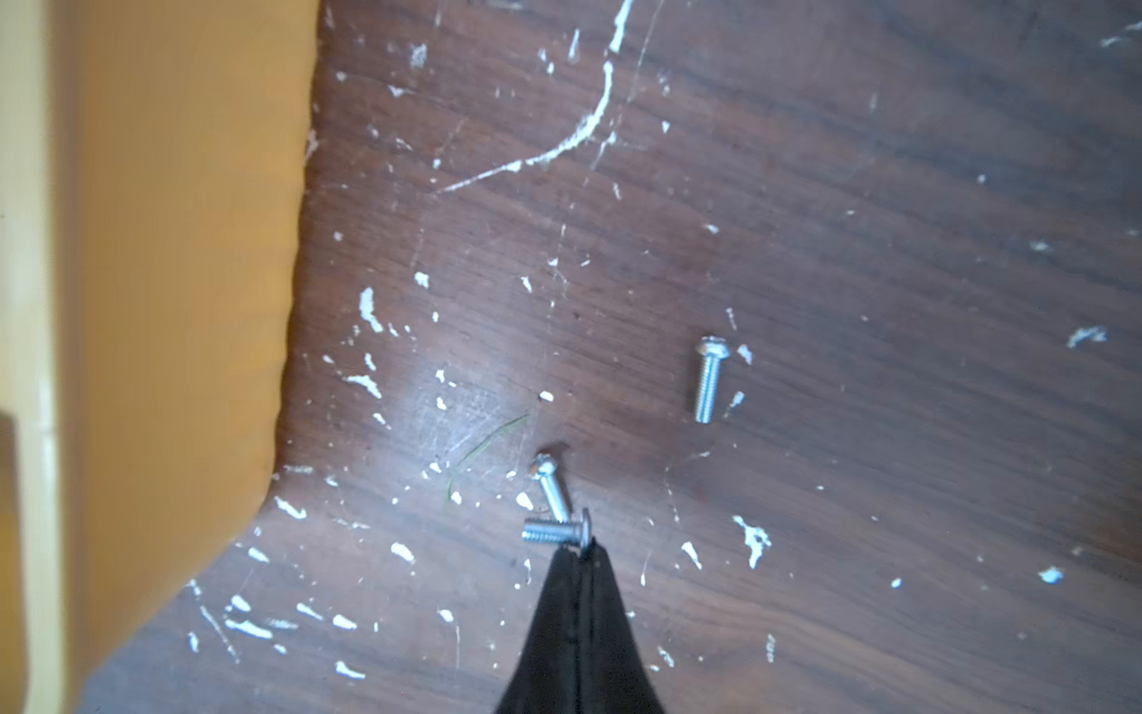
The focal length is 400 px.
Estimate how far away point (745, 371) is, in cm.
11.9
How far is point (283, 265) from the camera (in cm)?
11.4
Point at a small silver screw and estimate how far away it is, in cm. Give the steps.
Position in the image: (711, 348)
Edge pixels: (694, 416), (717, 337)
Size in pixels = √((717 − 694)² + (416 − 337)²) = 82 px
Physical size ≈ 2.3 cm
Distance from the camera = focal length × physical size / size in pixels = 400 × 2.3 / 82 = 11.2 cm
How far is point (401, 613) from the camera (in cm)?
14.4
